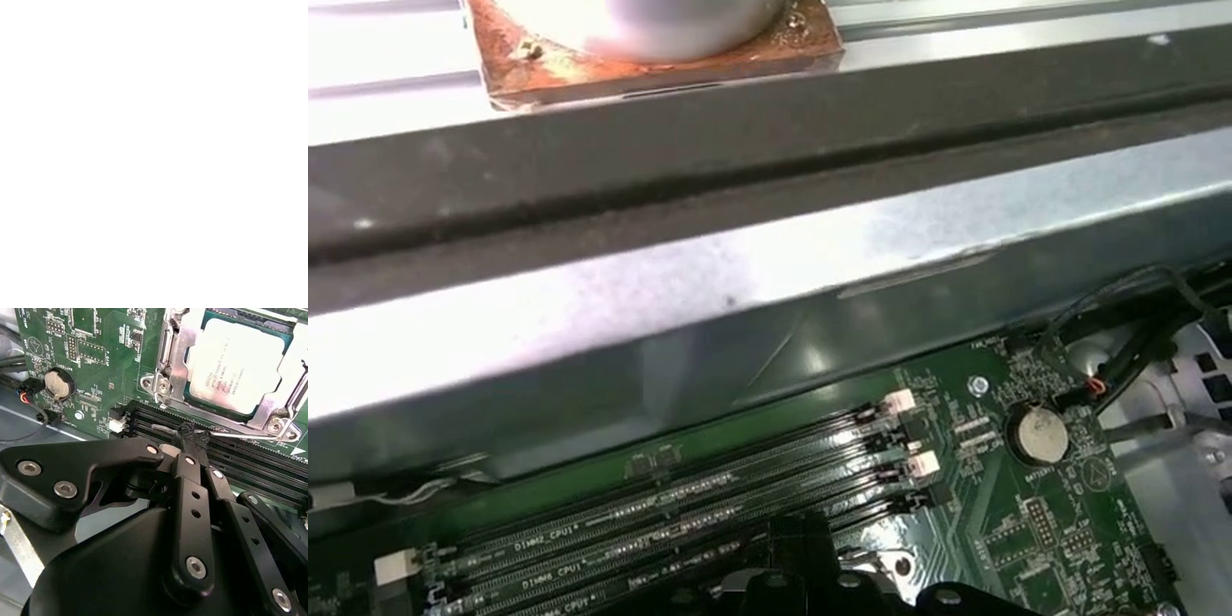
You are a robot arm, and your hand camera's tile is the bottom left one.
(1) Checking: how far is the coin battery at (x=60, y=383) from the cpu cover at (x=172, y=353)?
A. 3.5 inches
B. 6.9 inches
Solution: A
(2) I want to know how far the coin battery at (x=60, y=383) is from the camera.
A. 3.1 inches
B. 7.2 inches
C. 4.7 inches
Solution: B
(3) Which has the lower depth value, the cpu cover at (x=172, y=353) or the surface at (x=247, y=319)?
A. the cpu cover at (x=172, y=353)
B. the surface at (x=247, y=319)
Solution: B
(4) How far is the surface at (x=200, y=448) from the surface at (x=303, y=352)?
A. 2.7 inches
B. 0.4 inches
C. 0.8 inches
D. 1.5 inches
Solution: A
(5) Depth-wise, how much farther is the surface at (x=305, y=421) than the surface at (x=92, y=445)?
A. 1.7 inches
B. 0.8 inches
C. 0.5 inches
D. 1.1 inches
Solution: A
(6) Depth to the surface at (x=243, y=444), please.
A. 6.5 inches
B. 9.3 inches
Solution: A
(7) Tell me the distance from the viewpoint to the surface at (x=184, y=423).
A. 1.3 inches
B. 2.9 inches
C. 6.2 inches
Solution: C
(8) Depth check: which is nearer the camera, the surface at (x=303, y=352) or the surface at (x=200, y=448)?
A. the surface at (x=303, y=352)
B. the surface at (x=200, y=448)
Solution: A
